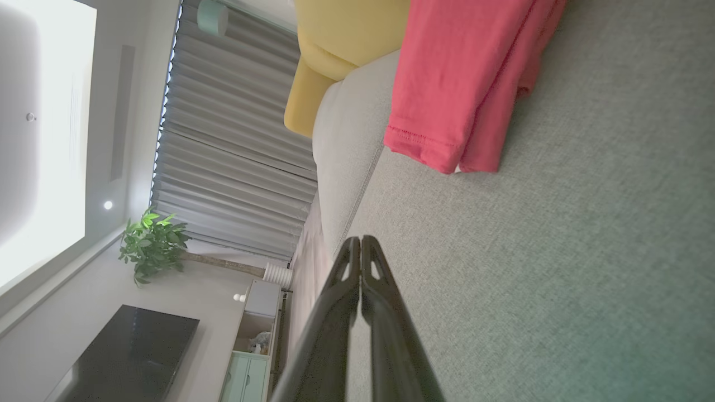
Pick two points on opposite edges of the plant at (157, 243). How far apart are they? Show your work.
Real span ≈ 71.8 cm
Endpoints: (130, 262), (185, 225)
Span in the image = √((185 - 130)² + (262 - 225)²) = 66 px
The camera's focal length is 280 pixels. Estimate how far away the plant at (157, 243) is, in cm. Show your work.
Distance = focal length × real span / span in the image = 280 × 71.8 / 66 = 304.6 cm
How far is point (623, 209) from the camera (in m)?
0.11
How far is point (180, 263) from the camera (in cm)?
336.9
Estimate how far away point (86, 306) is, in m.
2.44
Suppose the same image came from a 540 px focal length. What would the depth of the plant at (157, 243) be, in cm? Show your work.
Distance = focal length × real span / span in the image = 540 × 71.8 / 66 = 587.5 cm
